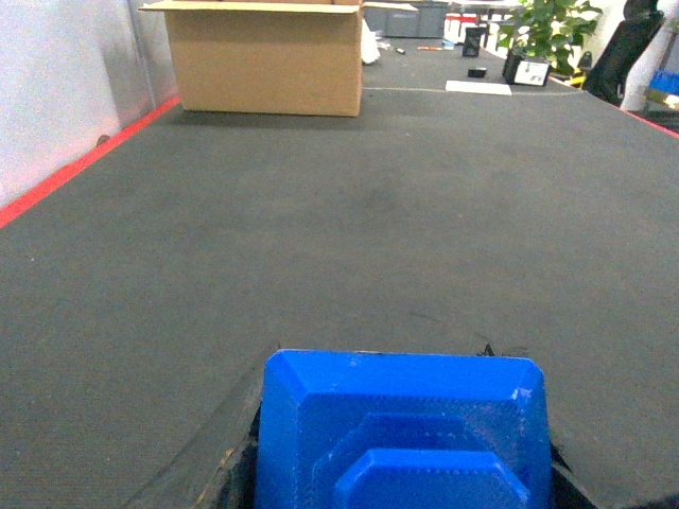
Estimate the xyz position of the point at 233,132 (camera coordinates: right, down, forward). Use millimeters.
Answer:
(-259, -306, 985)

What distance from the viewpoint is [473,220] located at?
650mm

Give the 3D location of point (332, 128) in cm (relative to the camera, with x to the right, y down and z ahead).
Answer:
(-3.4, -32.3, 101.4)

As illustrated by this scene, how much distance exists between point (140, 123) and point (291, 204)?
23.51 inches

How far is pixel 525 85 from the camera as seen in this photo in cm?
151.4

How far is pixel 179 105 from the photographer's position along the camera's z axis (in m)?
1.164

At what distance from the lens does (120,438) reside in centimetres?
33.2

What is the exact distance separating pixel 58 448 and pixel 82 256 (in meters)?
0.292

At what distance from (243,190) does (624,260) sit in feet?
1.881

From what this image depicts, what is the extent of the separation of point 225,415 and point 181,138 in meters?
0.982

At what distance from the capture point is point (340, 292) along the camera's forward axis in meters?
0.490

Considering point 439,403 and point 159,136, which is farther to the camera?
point 159,136

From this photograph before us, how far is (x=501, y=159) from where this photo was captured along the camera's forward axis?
0.878 m

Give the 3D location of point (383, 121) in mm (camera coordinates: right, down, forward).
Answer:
(91, -362, 1077)

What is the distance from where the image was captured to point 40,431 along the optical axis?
0.337m

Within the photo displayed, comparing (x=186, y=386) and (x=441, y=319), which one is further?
(x=441, y=319)

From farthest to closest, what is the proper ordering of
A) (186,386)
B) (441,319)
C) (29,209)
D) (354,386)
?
(29,209) > (441,319) > (186,386) > (354,386)

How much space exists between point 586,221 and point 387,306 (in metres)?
0.391

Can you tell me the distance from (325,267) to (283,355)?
459 mm

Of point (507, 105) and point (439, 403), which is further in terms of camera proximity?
point (507, 105)

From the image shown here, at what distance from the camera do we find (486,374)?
7.0 cm

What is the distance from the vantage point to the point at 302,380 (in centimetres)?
6.6

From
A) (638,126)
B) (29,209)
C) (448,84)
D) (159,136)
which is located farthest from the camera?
(448,84)
